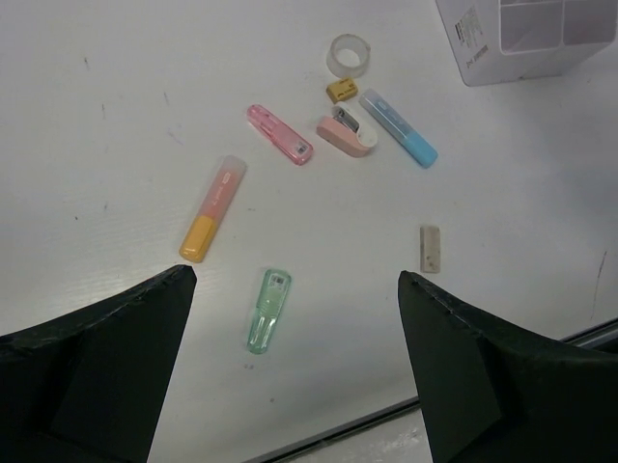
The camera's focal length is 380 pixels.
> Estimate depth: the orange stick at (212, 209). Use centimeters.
38.1 centimeters
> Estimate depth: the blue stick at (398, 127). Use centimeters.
44.9 centimeters
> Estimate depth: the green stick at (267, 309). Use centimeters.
37.8 centimeters
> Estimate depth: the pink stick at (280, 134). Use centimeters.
41.6 centimeters
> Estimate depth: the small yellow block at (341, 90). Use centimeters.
44.7 centimeters
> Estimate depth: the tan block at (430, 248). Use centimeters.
44.0 centimeters
